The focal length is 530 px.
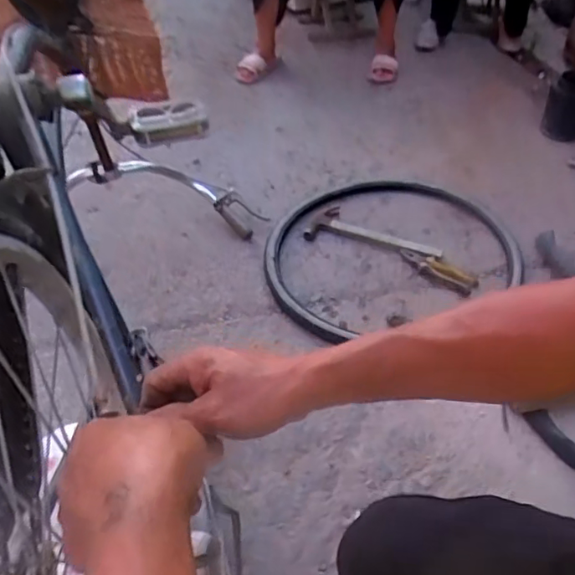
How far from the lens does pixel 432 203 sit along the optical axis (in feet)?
4.56

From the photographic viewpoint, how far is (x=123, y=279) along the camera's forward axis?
1276 mm

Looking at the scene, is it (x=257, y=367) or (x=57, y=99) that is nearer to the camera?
(x=257, y=367)

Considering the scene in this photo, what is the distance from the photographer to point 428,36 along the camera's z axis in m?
2.29

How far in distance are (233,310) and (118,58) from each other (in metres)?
0.53

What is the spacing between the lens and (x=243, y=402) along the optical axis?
0.39 meters

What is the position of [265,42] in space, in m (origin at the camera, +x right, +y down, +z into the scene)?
(-0.067, -0.867, 1.966)

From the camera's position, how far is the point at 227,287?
3.991 feet

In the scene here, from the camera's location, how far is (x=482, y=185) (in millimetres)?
1448

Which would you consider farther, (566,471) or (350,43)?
(350,43)

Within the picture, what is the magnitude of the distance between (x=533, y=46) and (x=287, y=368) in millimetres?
2399

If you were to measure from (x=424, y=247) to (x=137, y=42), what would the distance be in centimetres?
73.9

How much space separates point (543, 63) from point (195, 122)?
2.07 m

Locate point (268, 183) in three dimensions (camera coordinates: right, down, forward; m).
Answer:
(-0.047, -0.284, 1.511)

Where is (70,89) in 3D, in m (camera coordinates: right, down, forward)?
(-0.194, -0.181, 0.535)

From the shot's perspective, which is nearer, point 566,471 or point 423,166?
point 566,471

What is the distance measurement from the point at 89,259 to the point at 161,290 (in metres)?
0.74

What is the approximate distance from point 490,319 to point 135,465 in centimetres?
24.9

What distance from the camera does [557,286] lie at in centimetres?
36.2

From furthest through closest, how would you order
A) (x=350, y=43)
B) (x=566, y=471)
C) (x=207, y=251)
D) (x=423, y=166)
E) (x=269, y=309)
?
(x=350, y=43)
(x=423, y=166)
(x=207, y=251)
(x=269, y=309)
(x=566, y=471)

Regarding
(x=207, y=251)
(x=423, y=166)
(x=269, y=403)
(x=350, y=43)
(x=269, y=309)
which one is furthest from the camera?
(x=350, y=43)

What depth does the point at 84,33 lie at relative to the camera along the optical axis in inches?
41.82

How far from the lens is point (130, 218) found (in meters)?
1.42
